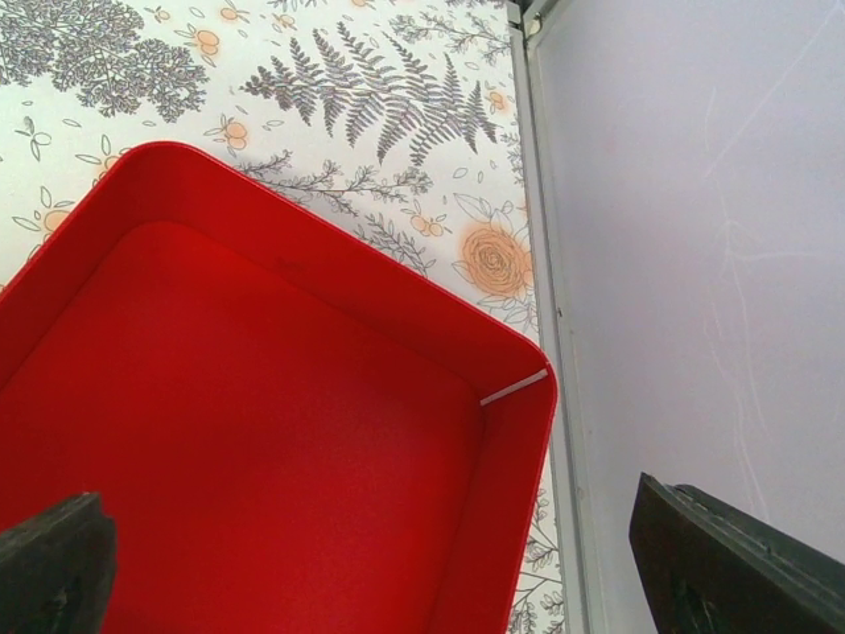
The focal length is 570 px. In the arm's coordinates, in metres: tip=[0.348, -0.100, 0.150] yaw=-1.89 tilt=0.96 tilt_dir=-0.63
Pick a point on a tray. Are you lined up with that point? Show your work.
Tray: at (217, 370)
Where the gripper would land if lowered straight down: (242, 563)
Error right in the picture: about -0.019 m
Error up in the picture: about 0.073 m
Picture right, in the arm's axes = (cos(yaw), sin(yaw)) = (cos(-1.89), sin(-1.89)) = (-0.314, -0.949)
Picture up, in the arm's axes = (-sin(yaw), cos(yaw)) = (0.949, -0.314)
Move = error right * picture right + error up * picture up = -0.019 * (-0.314, -0.949) + 0.073 * (0.949, -0.314) = (0.075, -0.005) m
Goal = tip + move = (0.348, -0.100) + (0.075, -0.005) = (0.423, -0.105) m
Length of the move = sqrt(0.075^2 + (-0.005)^2) = 0.075 m
Lined up (within 0.02 m)? 0.075 >= 0.02, so no
